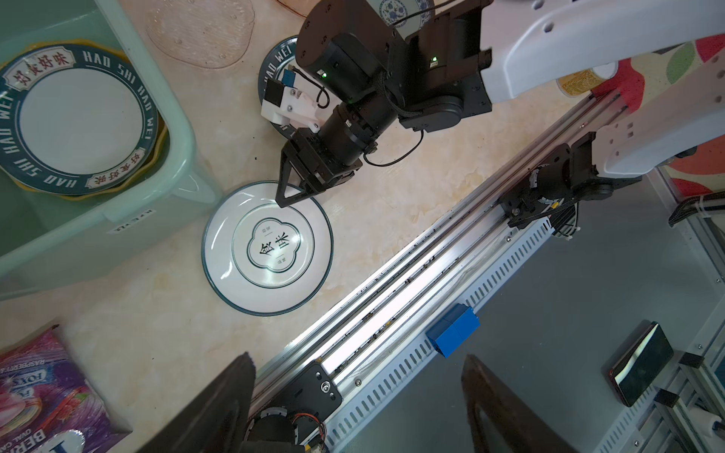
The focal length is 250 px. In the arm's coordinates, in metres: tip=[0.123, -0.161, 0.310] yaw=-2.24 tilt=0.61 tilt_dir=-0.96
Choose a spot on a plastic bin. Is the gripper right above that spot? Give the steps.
Plastic bin: pixel (64, 241)
Where the gripper would land: (314, 282)
Gap right in the image ≈ -0.174 m
Gap up in the image ≈ 0.048 m
Image right, in the arm's axes = (cos(yaw), sin(yaw)) = (cos(-2.24), sin(-2.24)) = (-0.620, -0.784)
Image up, in the arm's axes = (-sin(yaw), cos(yaw)) = (0.784, -0.620)
Move = gap right × image right + gap up × image up = -0.174 × (-0.620, -0.784) + 0.048 × (0.784, -0.620) = (0.146, 0.107) m
New position = tip + move = (0.123, -0.161) + (0.146, 0.107) = (0.269, -0.054) m
Distance to move = √(0.146² + 0.107²) = 0.181 m
Lined up (within 0.02 m)? 0.181 ≥ 0.02, so no
